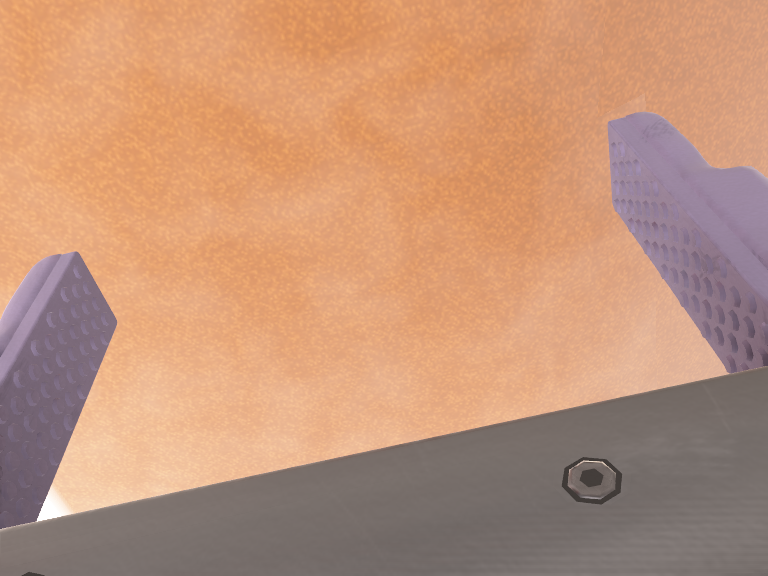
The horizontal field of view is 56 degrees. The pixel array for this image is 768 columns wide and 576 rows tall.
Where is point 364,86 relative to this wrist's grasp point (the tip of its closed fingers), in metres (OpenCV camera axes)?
(0.000, -0.066, 0.131)

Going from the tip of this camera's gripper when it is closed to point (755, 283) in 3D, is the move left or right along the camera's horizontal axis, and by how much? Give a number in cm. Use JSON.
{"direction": "right", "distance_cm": 5.6}

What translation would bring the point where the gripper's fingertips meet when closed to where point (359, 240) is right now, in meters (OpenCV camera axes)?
(-0.003, -0.008, 0.170)

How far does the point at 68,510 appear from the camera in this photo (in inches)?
16.29

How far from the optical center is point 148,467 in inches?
15.61

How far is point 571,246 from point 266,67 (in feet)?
0.524

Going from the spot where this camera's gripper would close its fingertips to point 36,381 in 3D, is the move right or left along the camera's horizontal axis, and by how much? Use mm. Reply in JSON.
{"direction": "left", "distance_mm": 53}

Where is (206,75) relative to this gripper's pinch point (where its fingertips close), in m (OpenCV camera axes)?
(-0.060, -0.069, 0.124)

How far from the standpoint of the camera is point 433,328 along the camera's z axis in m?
0.354

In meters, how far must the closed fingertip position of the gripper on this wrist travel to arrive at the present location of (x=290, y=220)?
0.167

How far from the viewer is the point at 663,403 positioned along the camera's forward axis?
64 millimetres

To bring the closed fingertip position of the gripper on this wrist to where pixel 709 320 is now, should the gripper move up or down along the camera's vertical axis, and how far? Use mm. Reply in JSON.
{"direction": "down", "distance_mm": 18}

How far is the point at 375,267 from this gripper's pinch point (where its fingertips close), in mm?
179

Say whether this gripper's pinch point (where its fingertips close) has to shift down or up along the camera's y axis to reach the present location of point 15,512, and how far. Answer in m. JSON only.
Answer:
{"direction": "down", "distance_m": 0.048}

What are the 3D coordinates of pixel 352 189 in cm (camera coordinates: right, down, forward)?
(-1.3, -4.2, 30.8)

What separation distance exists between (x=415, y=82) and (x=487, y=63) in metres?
0.029

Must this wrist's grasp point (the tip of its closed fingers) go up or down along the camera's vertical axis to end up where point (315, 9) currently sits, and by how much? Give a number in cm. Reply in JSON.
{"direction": "up", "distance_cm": 9.0}

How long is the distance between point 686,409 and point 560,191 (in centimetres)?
26.8

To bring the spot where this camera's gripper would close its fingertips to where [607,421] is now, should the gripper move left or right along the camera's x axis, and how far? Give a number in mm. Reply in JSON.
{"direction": "right", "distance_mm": 28}

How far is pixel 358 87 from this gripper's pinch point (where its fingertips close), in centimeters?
14.6
